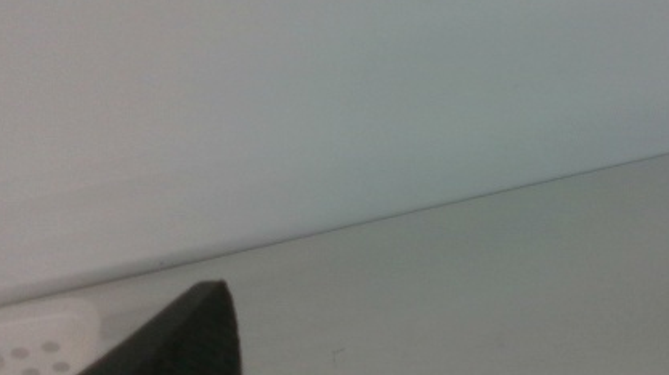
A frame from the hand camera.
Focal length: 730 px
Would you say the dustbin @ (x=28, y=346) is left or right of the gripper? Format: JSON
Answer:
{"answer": "left"}
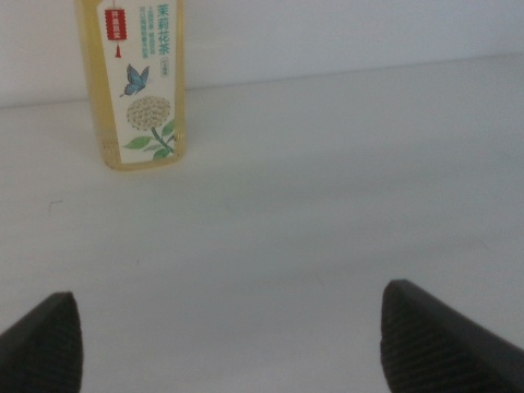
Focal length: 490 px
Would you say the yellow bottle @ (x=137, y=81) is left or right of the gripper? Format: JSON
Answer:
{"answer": "left"}
